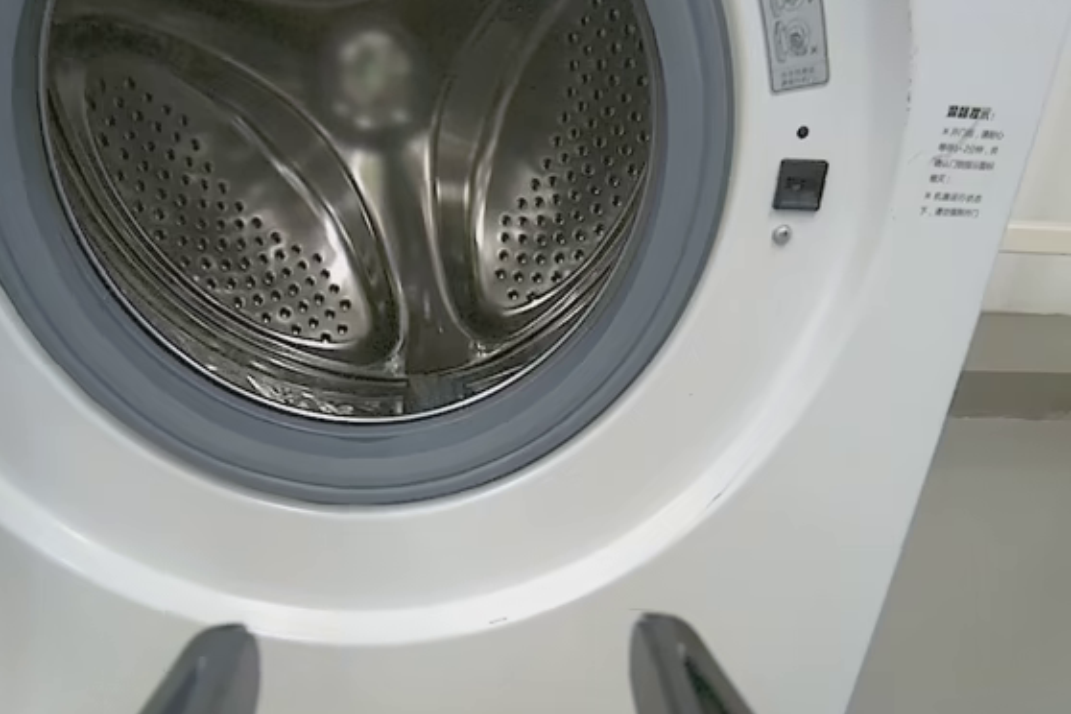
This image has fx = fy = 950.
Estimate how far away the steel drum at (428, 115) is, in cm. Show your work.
Real size ≈ 25.2 cm
Opposite edges: (47, 115), (651, 115)
Apparent size = 651 − 47 = 604 px
Depth = focal length × real size ÷ apparent size = 950 × 25.2 ÷ 604 = 39.6 cm
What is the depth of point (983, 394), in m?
1.262
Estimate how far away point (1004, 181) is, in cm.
39.4
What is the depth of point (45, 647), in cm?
48.5
